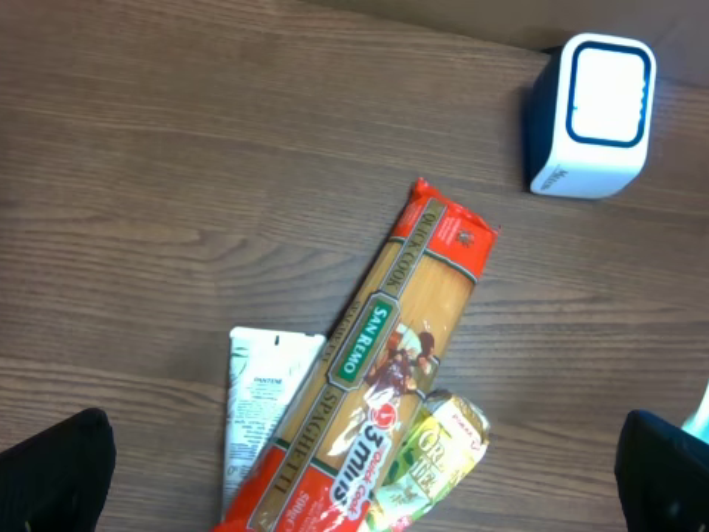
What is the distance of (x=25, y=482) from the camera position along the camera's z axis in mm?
71

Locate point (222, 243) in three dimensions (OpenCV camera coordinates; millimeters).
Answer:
(-111, -19, 405)

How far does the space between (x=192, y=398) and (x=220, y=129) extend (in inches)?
9.18

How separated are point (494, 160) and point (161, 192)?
0.306 m

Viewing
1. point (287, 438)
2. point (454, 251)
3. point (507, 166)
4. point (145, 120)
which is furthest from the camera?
point (507, 166)

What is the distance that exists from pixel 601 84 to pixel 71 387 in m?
0.492

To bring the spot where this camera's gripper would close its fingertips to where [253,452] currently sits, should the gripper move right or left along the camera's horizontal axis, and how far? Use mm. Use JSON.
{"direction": "left", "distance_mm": 72}

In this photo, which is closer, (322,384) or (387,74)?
(322,384)

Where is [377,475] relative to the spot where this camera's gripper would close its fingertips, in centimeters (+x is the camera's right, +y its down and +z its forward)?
(1.5, 10.2, 21.5)

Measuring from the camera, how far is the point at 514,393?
40.5 centimetres

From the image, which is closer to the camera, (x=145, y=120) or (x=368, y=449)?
(x=368, y=449)

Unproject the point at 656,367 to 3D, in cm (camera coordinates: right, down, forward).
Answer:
(27.4, 9.2, 42.9)

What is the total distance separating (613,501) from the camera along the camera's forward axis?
0.086 m

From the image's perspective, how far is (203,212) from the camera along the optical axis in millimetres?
410

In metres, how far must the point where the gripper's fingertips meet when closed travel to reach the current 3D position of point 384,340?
0.253

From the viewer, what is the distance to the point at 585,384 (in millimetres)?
415

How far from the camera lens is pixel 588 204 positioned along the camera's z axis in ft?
1.522

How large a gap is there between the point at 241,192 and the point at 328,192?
7.6 cm

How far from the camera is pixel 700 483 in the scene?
0.231ft

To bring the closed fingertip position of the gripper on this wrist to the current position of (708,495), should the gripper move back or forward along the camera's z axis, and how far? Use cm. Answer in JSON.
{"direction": "back", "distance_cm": 2.7}

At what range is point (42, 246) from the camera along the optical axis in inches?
15.16

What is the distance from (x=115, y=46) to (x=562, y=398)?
50.9 centimetres

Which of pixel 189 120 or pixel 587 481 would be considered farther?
pixel 189 120

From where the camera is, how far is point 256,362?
366 millimetres

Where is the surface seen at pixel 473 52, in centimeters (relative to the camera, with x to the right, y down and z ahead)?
(12.2, -22.0, 49.2)

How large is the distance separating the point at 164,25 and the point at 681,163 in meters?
0.536

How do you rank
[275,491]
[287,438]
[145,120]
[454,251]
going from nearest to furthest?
[275,491], [287,438], [454,251], [145,120]
